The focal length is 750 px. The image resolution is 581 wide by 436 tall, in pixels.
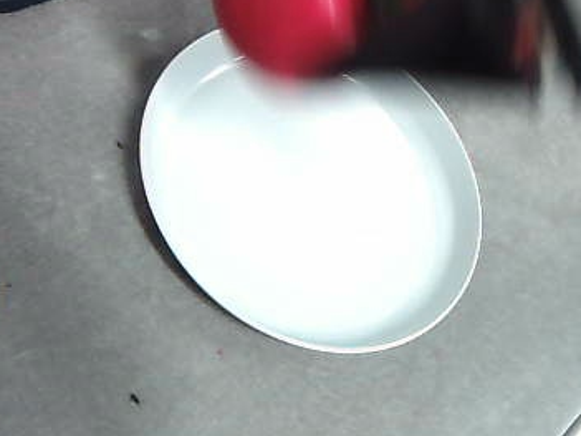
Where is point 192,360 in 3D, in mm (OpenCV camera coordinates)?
(-44, 64, 339)

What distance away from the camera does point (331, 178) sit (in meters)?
0.406

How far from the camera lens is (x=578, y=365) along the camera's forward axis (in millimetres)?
419

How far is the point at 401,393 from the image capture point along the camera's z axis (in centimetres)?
37.0

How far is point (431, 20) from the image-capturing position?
22.0 cm

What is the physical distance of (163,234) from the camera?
1.128 feet

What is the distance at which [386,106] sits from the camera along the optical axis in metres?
0.438

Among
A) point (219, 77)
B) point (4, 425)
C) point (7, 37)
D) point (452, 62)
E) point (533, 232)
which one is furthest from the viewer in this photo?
point (533, 232)

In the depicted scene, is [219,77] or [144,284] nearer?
[144,284]

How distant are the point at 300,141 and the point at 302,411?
0.145 meters

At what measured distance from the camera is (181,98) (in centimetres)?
38.5

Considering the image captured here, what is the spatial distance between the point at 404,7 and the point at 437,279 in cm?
20.4

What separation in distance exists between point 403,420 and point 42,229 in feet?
0.627

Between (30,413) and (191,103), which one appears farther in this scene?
(191,103)

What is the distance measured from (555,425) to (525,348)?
1.74 inches

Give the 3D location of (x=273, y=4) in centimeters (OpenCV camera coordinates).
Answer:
(-0.4, -6.0, 22.1)

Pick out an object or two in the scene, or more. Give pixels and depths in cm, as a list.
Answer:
- plate (297, 266): 37.5 cm

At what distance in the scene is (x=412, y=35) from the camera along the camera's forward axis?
0.729 ft
